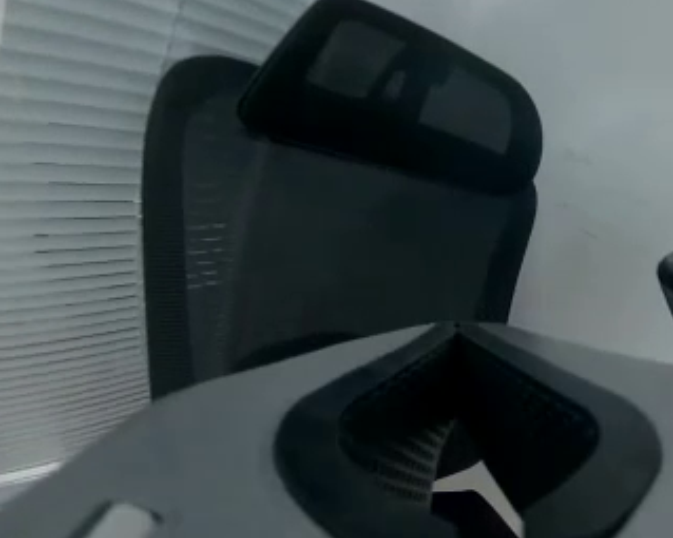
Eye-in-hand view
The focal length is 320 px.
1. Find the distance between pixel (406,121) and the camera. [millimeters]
337 mm.
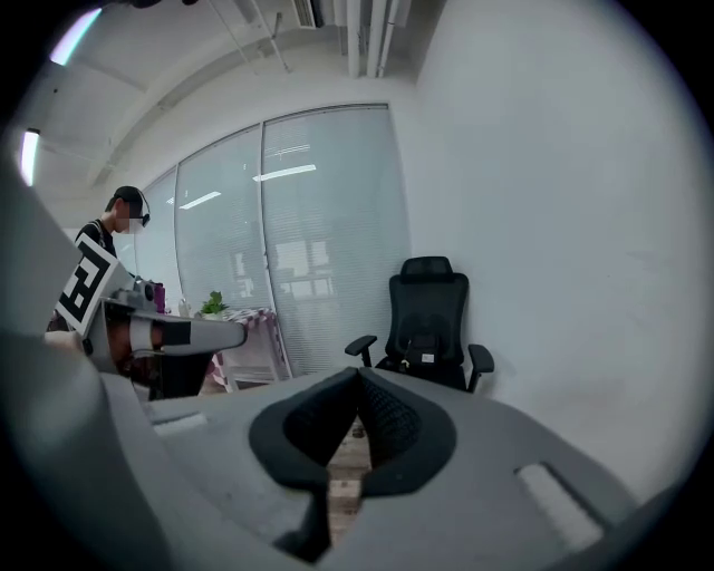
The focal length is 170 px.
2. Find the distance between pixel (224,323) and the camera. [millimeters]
124 mm.
